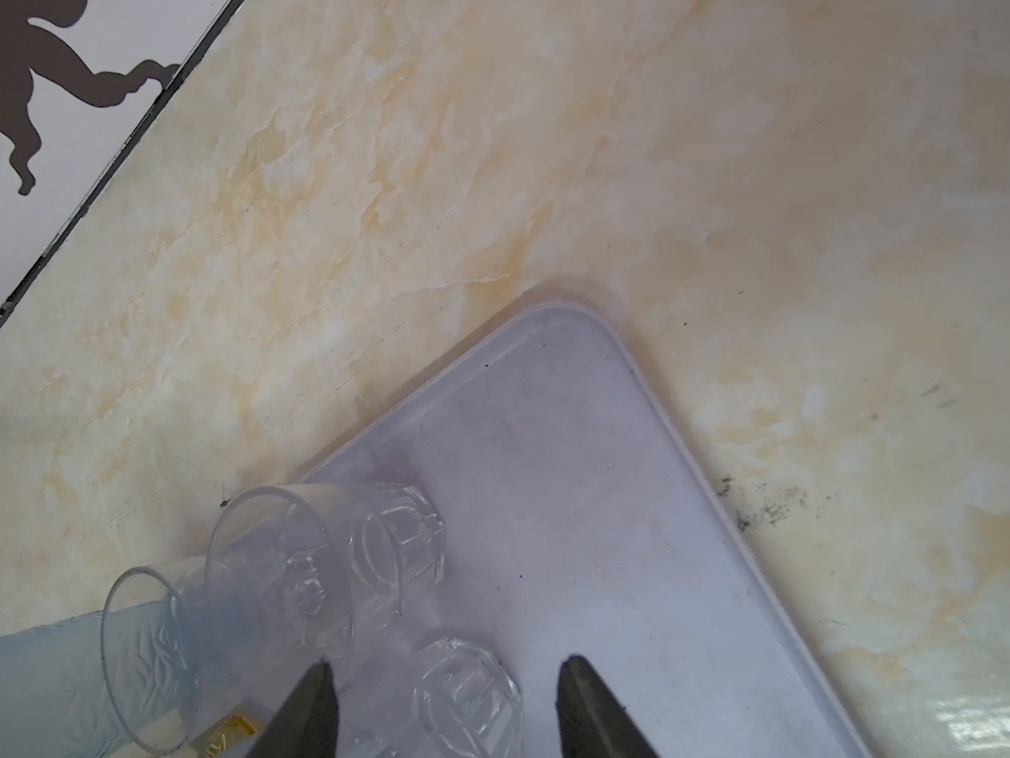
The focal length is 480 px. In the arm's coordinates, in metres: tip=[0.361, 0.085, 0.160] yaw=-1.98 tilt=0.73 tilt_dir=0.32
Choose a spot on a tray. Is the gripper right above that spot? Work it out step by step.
Tray: at (597, 552)
Spot straight below the gripper: (603, 544)
Offset right in the picture ~ -0.003 m
Offset up in the picture ~ -0.003 m
Picture right, in the arm's axes = (cos(yaw), sin(yaw)) = (cos(-1.98), sin(-1.98)) = (-0.398, -0.917)
Picture up, in the arm's axes = (-sin(yaw), cos(yaw)) = (0.917, -0.398)
Move = offset right * picture right + offset up * picture up = -0.003 * (-0.398, -0.917) + (-0.003) * (0.917, -0.398) = (-0.002, 0.004) m
Target = tip + move = (0.361, 0.085) + (-0.002, 0.004) = (0.359, 0.089) m
Distance to move = sqrt((-0.002)**2 + 0.004**2) = 0.004 m
Lined up (within 0.02 m)? 0.004 < 0.02, so yes
